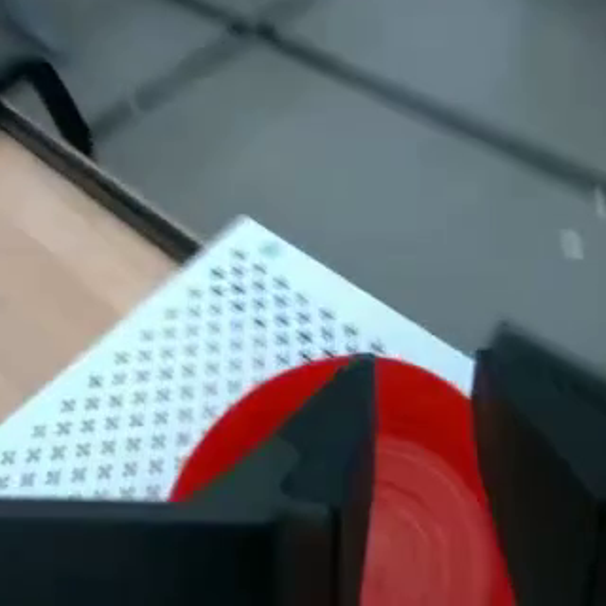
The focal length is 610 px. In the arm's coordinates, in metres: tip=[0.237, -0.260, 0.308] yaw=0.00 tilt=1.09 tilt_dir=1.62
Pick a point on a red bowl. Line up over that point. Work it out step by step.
Red bowl: at (434, 561)
Where the gripper would land: (424, 554)
Offset right in the picture ≈ 0.003 m
Offset up in the picture ≈ -0.002 m
Picture right, in the arm's axes = (cos(yaw), sin(yaw)) = (cos(0.00), sin(0.00)) = (1.000, 0.000)
Picture up, in the arm's axes = (-sin(yaw), cos(yaw)) = (0.000, 1.000)
Move = offset right × picture right + offset up × picture up = 0.003 × (1.000, 0.000) + (-0.002) × (0.000, 1.000) = (0.003, -0.002) m
Target = tip + move = (0.237, -0.260) + (0.003, -0.002) = (0.240, -0.262) m
Distance to move = √(0.003² + (-0.002)²) = 0.004 m
Lined up to begin with (within 0.02 m)? 0.004 < 0.02, so yes
